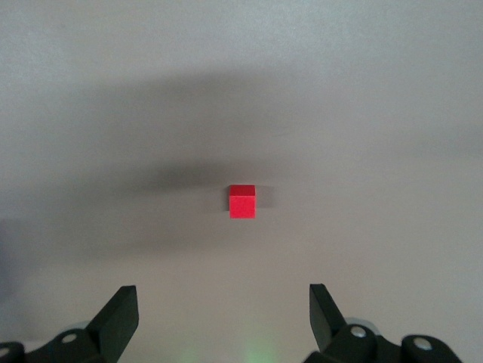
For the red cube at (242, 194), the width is 3.4cm.
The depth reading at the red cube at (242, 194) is 39.2cm.
